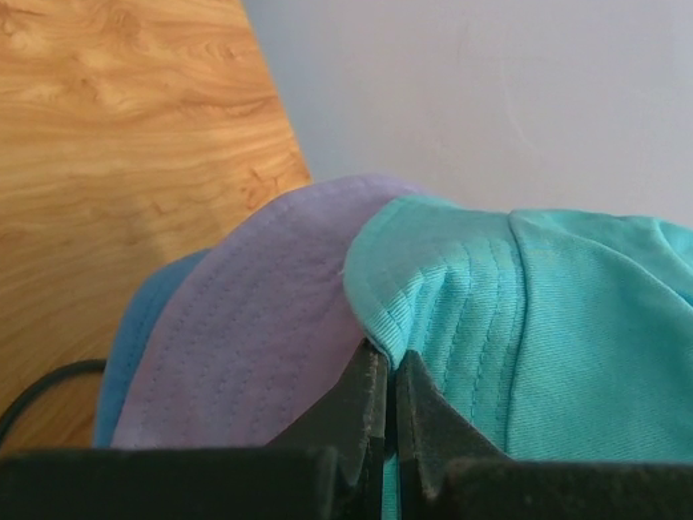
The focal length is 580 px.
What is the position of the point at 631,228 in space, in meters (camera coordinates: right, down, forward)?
(0.098, -0.011, 0.191)

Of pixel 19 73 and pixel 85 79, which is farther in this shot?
pixel 85 79

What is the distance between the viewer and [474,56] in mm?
663

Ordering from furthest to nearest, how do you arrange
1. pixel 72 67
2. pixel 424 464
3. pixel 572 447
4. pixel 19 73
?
pixel 72 67, pixel 19 73, pixel 572 447, pixel 424 464

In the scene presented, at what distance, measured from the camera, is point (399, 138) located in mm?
709

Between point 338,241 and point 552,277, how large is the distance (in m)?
0.065

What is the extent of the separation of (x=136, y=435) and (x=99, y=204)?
19.2 cm

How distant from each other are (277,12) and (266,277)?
0.608 metres

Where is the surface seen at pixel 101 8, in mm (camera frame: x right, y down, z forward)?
(-153, -158, 380)

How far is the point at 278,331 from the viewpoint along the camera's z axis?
15.9cm

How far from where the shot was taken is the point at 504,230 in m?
0.176

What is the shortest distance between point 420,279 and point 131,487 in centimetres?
11.5

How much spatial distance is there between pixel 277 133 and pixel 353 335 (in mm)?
476

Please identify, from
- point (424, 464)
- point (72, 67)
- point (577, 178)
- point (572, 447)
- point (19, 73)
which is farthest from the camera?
point (577, 178)

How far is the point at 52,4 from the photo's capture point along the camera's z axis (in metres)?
0.336

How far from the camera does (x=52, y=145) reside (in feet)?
0.989

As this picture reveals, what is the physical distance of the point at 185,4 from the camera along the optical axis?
1.617 ft

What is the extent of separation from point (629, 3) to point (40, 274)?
0.632 m

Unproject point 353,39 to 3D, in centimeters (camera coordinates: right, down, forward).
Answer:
(1.0, -25.9, 68.7)

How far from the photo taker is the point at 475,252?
0.162 meters

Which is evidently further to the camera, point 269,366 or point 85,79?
point 85,79

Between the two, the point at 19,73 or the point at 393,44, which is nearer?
the point at 19,73

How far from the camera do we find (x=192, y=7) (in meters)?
0.503
